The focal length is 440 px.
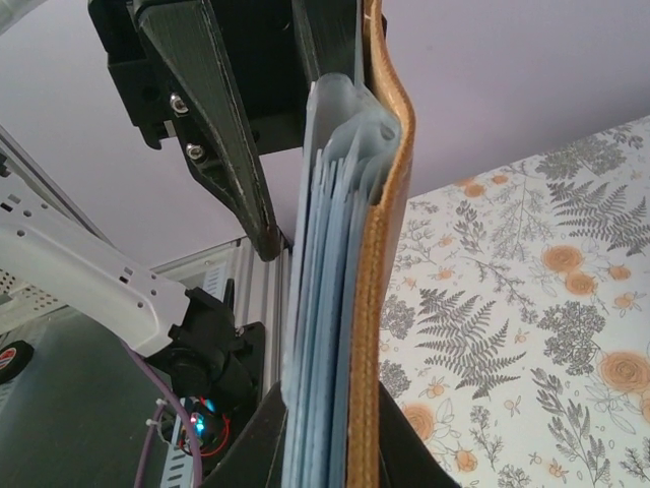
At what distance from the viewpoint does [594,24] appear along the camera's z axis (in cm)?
56.5

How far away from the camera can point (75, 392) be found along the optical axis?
0.64 meters

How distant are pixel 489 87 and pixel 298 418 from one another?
643 millimetres

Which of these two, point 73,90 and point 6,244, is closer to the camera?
point 6,244

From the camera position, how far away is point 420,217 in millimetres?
633

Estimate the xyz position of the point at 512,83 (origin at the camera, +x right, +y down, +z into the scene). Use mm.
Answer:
(263, -225, 611)

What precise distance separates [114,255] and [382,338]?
0.30 m

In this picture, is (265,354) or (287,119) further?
(265,354)

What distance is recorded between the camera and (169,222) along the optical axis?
740 mm

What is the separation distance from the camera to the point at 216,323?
1.457 feet

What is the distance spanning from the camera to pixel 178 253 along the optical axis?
0.78 meters

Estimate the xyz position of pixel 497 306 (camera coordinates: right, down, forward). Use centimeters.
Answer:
(19.0, 6.9, 48.0)

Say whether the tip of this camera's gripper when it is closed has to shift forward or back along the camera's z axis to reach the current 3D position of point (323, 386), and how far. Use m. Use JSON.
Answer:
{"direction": "back", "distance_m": 0.029}

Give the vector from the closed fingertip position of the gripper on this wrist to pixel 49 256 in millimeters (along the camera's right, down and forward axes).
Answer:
(-223, -25, 251)

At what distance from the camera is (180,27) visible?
0.408 feet

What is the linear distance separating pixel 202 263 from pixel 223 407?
12.85 inches

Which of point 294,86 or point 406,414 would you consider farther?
point 406,414

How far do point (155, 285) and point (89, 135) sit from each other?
13.89 inches

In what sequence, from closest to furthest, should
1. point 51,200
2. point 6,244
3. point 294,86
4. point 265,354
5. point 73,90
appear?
point 294,86
point 6,244
point 265,354
point 73,90
point 51,200

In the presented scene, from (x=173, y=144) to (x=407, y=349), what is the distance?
1.464ft

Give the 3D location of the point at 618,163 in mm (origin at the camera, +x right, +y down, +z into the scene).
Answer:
(380, -105, 561)

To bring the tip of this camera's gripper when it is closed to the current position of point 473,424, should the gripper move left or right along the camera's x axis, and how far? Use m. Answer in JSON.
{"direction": "right", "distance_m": 0.136}

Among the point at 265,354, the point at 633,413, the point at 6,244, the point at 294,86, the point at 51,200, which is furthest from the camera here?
the point at 51,200

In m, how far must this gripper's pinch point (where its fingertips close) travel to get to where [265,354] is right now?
0.48

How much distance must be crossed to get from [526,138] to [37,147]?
2.417ft

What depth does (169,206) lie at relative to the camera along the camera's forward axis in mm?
720

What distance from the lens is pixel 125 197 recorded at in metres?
0.70
